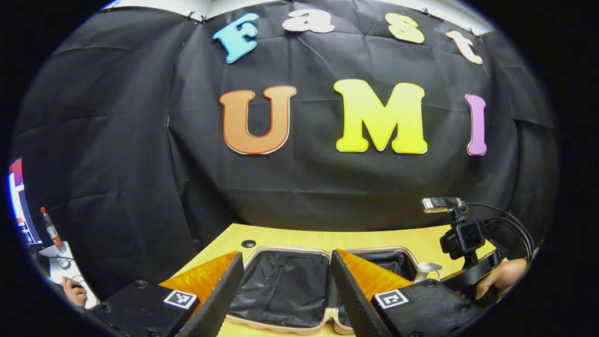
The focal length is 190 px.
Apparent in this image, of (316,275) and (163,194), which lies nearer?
(316,275)

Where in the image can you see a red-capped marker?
[51,228]

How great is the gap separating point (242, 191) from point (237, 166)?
11.3cm

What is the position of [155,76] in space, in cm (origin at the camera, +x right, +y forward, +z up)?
(-61.1, 52.1, 46.8)

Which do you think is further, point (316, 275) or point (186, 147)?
point (186, 147)

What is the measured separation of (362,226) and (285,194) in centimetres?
32.0

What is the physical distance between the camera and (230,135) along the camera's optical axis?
681mm

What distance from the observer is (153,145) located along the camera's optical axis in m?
0.58

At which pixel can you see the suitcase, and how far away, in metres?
(281, 289), 0.338 metres

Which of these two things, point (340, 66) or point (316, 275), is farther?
point (340, 66)

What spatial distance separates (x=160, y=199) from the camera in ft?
1.99

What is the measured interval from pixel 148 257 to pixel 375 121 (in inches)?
43.26

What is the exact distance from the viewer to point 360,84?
0.56m

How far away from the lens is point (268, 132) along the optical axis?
2.152 feet

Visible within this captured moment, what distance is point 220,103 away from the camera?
684 millimetres

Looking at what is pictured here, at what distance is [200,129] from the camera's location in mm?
658

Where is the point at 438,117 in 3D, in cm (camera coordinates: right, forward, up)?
(50.4, 50.9, 21.6)

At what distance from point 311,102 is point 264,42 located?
0.41 metres

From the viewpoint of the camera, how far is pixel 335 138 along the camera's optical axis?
61.2 cm
